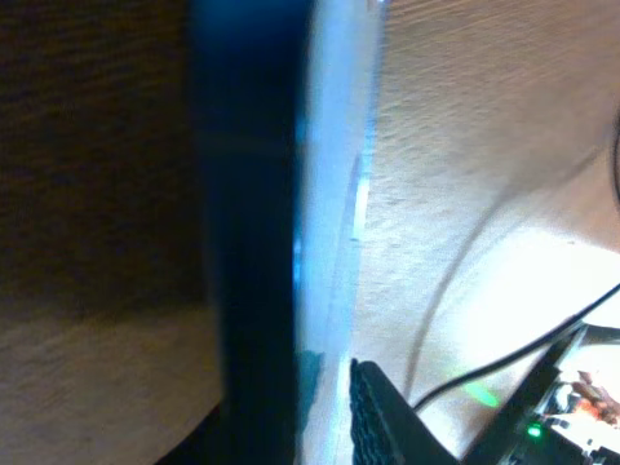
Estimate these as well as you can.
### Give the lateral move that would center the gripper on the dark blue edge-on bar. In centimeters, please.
1.2 cm left.

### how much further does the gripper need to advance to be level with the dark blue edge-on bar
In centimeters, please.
1.3 cm.

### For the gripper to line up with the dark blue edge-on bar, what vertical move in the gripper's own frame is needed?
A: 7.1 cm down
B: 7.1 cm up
B

